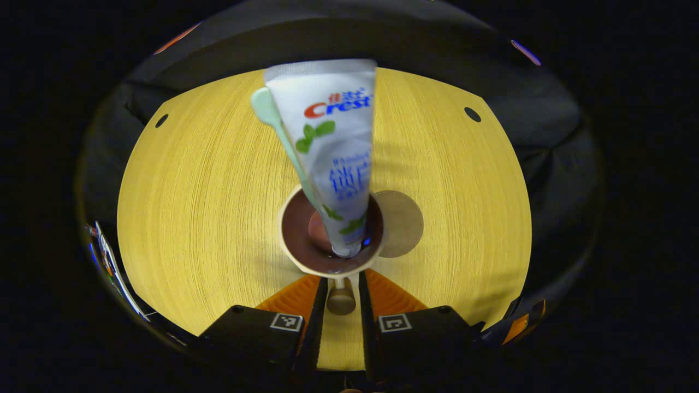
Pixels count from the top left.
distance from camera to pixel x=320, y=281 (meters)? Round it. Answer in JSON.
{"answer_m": 0.11}
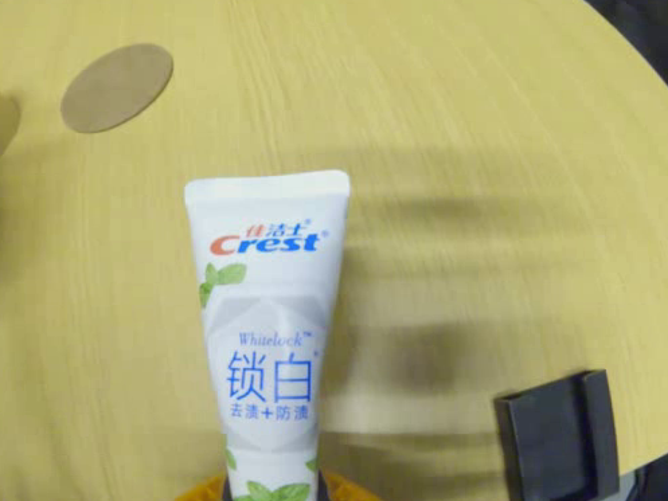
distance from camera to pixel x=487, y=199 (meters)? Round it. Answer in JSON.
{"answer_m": 0.19}
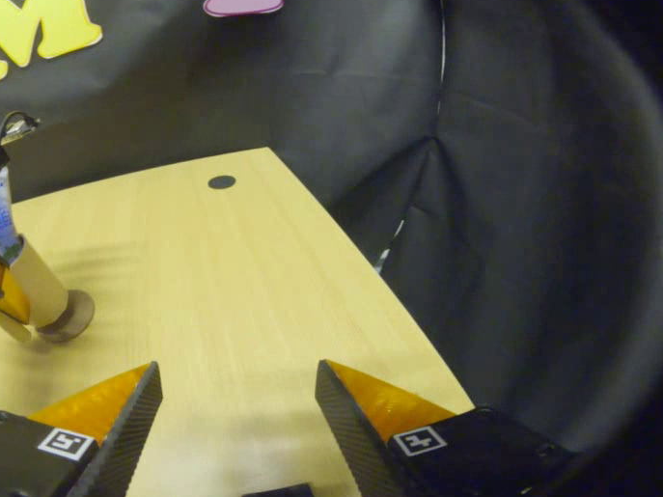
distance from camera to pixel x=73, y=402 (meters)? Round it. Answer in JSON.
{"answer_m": 0.08}
